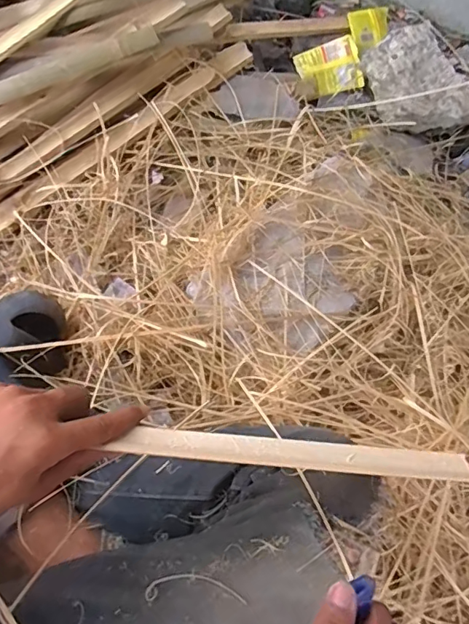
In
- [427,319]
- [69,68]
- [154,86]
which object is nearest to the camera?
[427,319]

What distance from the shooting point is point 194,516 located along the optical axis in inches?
19.64

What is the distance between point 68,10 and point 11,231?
38.9cm

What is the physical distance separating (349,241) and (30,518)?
540 mm

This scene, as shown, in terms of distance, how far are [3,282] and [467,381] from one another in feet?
2.216

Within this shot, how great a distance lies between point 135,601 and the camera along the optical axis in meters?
0.416

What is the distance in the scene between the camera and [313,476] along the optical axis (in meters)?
0.443

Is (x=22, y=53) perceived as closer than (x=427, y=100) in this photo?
Yes

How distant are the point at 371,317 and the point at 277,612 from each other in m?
0.405

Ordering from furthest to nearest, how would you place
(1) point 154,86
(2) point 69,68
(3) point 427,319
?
(1) point 154,86 > (2) point 69,68 > (3) point 427,319

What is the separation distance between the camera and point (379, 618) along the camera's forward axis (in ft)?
1.044

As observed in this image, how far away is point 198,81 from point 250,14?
0.237 m

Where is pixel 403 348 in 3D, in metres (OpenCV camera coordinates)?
(0.235, 0.050, 0.675)

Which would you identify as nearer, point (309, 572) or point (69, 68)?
point (309, 572)

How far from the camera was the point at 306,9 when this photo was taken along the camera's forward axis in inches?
39.62

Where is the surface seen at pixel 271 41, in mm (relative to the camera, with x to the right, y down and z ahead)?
(73, -537, 963)

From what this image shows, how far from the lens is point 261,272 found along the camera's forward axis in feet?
2.315

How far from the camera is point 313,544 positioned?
41.4 centimetres

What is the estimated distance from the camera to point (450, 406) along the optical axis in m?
0.637

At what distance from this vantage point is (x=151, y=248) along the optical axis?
72.7 centimetres

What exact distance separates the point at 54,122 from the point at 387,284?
594 millimetres

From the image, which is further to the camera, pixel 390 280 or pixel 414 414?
pixel 390 280

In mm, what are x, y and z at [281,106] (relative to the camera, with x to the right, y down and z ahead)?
(85, -374, 884)
